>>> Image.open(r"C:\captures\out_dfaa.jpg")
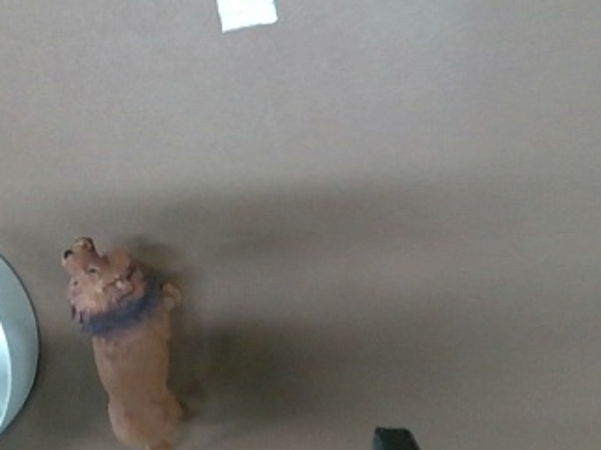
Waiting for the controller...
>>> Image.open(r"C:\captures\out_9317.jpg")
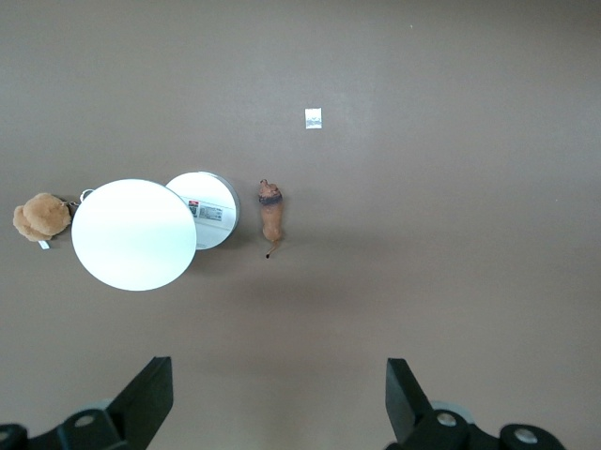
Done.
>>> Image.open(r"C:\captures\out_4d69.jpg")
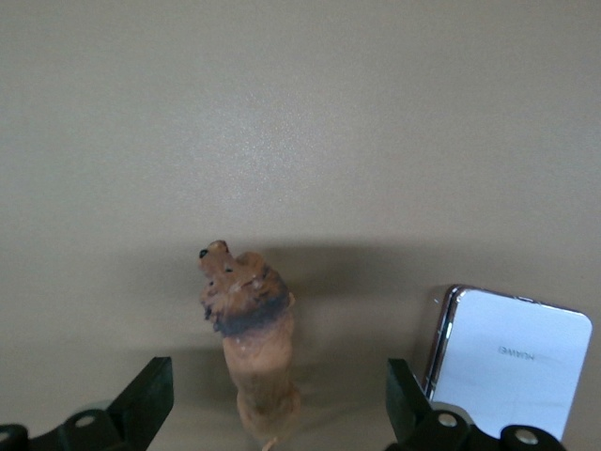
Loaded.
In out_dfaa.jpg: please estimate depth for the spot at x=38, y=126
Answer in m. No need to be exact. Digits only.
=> 0.31
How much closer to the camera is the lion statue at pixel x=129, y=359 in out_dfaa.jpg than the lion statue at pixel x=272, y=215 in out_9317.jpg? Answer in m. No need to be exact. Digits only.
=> 0.25
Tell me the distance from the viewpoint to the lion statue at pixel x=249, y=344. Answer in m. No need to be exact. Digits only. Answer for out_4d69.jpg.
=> 0.15
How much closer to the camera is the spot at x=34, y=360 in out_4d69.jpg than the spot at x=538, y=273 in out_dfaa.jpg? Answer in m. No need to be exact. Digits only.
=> 0.13
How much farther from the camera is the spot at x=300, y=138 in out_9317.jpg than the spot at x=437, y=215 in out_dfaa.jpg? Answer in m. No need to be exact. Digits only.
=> 0.23
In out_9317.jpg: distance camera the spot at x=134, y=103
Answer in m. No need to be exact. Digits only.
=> 0.55
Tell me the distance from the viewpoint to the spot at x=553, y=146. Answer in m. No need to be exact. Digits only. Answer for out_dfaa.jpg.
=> 0.32
